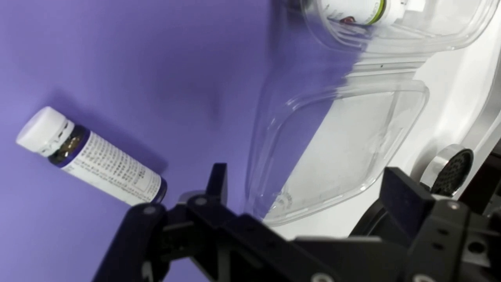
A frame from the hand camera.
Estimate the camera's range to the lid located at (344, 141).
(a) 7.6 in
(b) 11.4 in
b
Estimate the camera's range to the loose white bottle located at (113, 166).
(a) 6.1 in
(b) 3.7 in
a
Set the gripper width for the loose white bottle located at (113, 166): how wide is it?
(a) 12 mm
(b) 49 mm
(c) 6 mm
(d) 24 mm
d
